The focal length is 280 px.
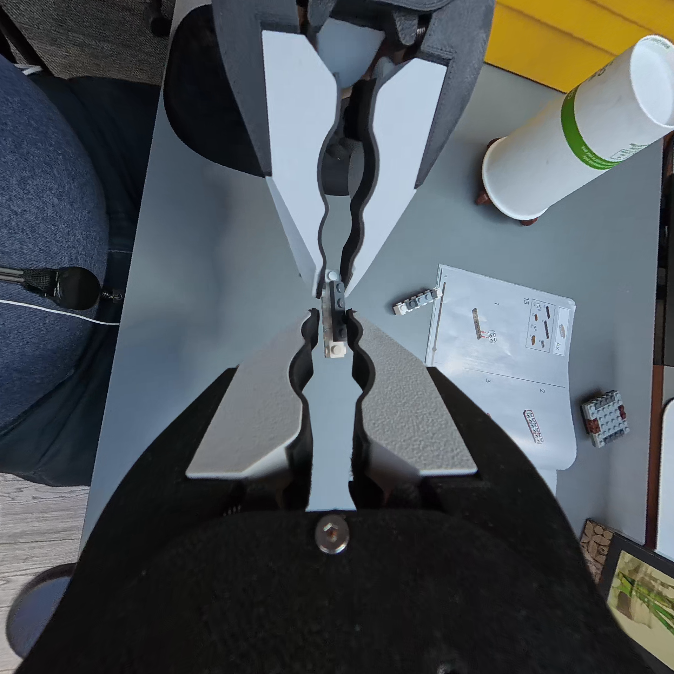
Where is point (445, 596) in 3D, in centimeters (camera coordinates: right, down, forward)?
(1.6, 4.0, 4.3)

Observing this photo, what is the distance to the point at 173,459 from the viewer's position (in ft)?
0.219

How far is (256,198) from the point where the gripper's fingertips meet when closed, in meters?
0.157

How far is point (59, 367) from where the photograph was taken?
236 millimetres

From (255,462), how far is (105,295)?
0.816 feet

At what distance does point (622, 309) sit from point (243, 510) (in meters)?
0.470

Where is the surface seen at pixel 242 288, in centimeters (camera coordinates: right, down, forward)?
(-8.0, -4.1, 24.0)

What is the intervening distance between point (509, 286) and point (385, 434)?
302 mm

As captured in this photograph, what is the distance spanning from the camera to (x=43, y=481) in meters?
0.303

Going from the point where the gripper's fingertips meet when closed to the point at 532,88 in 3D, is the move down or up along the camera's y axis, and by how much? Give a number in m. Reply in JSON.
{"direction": "up", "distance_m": 0.271}

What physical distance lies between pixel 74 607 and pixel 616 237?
1.692 feet

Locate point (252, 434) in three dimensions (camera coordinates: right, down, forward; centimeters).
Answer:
(-2.2, 2.5, 7.3)

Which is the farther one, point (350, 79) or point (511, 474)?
point (350, 79)

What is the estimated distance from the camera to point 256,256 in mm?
244

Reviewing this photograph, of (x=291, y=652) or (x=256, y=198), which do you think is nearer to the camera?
(x=291, y=652)

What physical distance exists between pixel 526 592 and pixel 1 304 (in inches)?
11.09

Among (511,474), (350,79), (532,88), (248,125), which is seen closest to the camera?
(511,474)

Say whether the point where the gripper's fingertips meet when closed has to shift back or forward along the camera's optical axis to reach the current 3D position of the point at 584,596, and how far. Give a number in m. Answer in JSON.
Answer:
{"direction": "back", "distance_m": 0.107}

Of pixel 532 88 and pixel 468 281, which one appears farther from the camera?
pixel 532 88

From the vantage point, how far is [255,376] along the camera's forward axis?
91 mm

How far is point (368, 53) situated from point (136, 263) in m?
0.209

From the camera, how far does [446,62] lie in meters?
0.102

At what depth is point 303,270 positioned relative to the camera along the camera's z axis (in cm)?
14.6

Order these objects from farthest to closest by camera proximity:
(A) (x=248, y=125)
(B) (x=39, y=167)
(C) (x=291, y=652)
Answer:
(B) (x=39, y=167) > (A) (x=248, y=125) > (C) (x=291, y=652)

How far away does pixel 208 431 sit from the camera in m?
0.073

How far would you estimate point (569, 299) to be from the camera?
0.325m

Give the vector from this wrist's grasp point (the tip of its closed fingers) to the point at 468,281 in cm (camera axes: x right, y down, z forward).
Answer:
(13.9, -4.4, 14.1)
